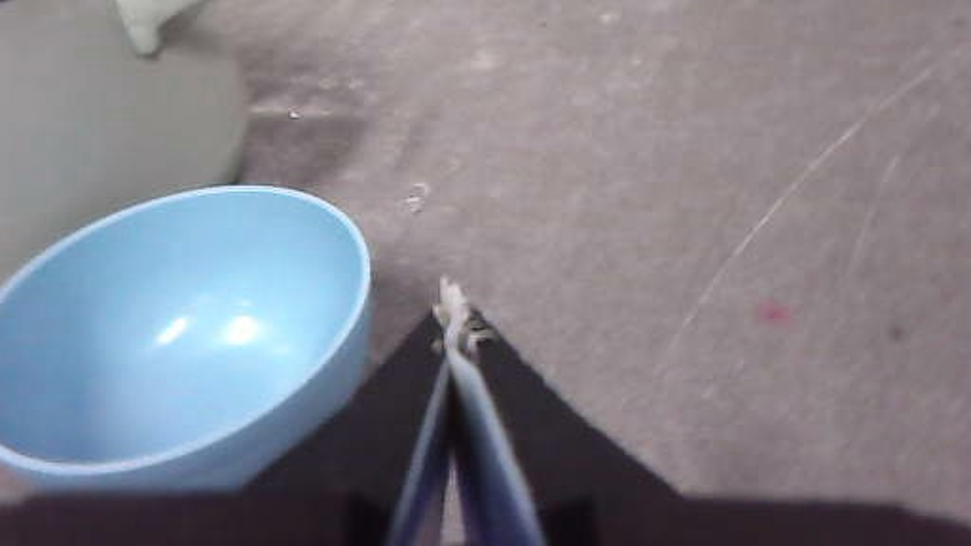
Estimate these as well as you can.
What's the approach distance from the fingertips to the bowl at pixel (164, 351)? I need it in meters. 0.141 m
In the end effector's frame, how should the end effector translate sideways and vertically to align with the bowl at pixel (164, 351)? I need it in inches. 4.0 in left and 3.8 in down
